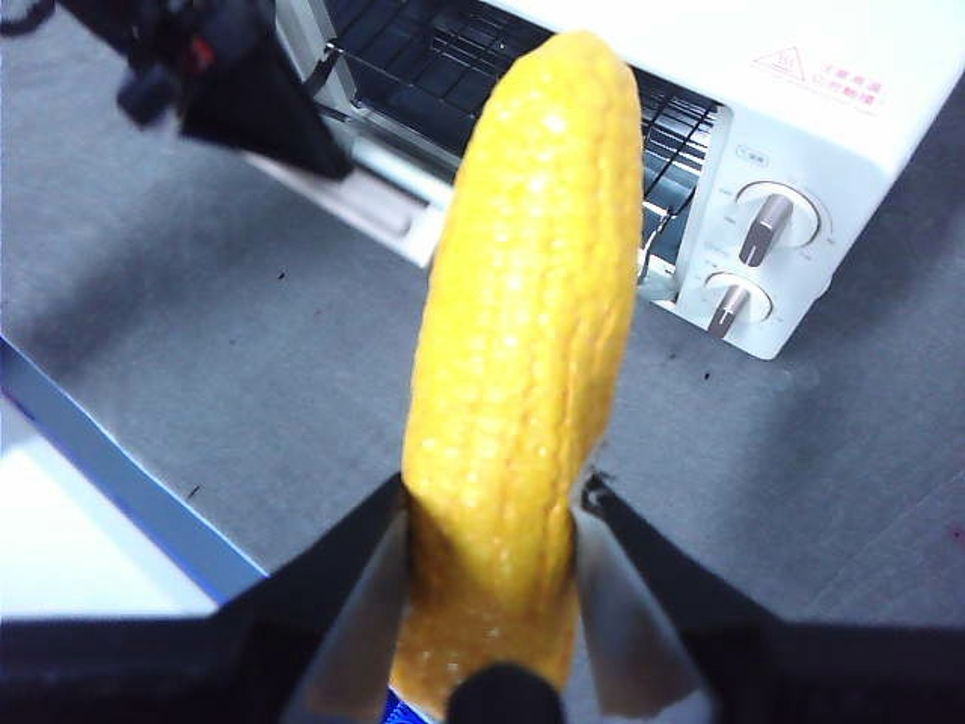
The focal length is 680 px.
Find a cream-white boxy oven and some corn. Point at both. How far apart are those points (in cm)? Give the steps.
Cream-white boxy oven: pixel (789, 112), depth ≈ 25.2 cm
Corn: pixel (534, 272), depth ≈ 10.7 cm
Difference across the image ≈ 12.8 cm
Depth difference = 25.2 − 10.7 = 14.5 cm
Total distance = √(difference across the image² + depth difference²) = √(12.8² + 14.5²) = 19.3 cm
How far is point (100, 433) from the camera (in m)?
0.452
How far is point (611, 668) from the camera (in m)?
0.102
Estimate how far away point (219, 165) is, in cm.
53.7
